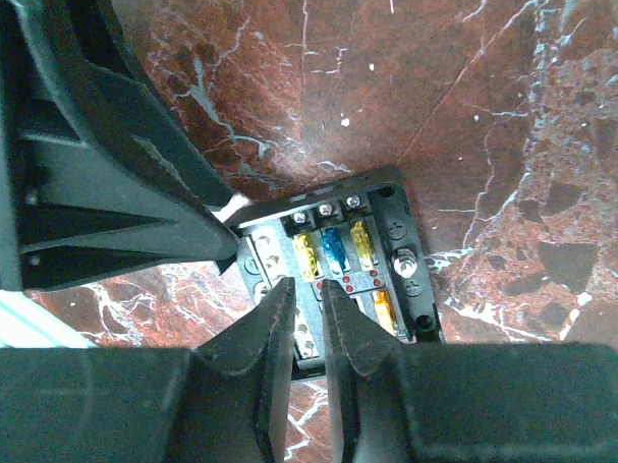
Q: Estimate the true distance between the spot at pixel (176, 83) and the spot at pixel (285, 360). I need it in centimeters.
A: 13.8
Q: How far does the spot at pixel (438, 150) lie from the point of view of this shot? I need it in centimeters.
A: 17.3
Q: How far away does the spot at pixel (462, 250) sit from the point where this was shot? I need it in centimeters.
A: 18.8
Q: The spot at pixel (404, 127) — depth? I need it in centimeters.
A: 17.2
